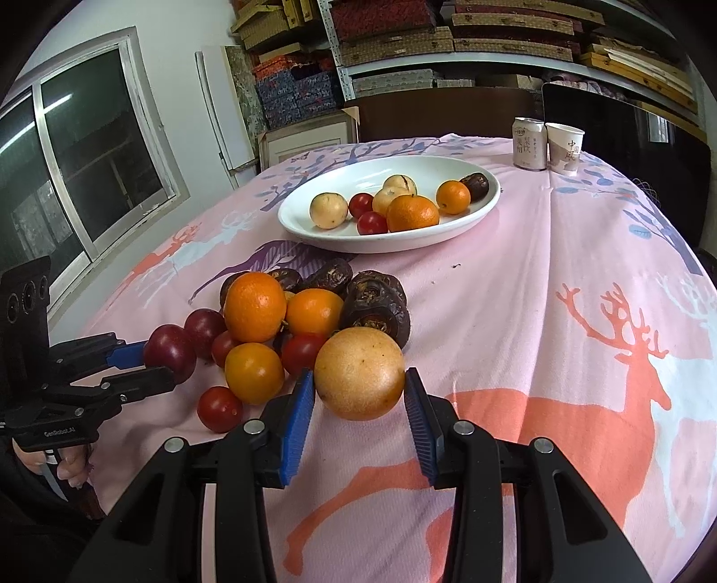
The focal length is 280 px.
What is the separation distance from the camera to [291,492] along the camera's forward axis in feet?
0.361

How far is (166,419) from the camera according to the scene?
15.5cm

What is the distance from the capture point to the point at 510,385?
0.127m

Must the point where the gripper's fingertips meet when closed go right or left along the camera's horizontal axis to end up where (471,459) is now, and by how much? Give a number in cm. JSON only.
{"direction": "right", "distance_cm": 3.0}

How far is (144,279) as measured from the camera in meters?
0.341

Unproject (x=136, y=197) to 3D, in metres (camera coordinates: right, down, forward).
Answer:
(-1.128, -0.547, 0.966)

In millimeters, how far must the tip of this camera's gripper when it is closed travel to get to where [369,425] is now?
25

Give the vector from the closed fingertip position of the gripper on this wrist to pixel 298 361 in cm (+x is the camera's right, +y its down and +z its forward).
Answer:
(-3.6, -0.5, 2.2)

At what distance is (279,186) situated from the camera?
20.15 inches

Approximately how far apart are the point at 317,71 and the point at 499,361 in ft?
5.733

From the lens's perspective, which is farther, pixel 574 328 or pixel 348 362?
pixel 574 328

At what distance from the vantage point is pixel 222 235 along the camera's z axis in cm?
38.2

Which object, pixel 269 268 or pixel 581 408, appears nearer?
pixel 581 408

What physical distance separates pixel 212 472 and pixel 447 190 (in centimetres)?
28.4

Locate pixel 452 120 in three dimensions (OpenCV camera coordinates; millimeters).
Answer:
(406, -815, 967)

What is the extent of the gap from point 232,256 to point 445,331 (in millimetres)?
281

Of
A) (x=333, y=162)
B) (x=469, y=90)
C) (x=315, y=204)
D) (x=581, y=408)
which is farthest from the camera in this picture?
(x=469, y=90)

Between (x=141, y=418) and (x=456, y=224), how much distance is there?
301 millimetres

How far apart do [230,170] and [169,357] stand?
1572mm

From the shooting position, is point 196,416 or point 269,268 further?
point 269,268

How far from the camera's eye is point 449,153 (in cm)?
46.9

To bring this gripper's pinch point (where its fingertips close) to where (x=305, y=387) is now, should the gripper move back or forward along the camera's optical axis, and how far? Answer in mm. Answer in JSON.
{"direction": "back", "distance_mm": 22}

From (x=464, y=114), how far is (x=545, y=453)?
1.288 meters

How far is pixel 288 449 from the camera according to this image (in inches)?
2.90

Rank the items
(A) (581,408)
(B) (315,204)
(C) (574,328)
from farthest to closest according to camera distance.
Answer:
(B) (315,204)
(C) (574,328)
(A) (581,408)

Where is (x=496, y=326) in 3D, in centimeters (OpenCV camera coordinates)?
(8.6, 1.3, 16.0)

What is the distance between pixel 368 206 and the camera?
276 millimetres
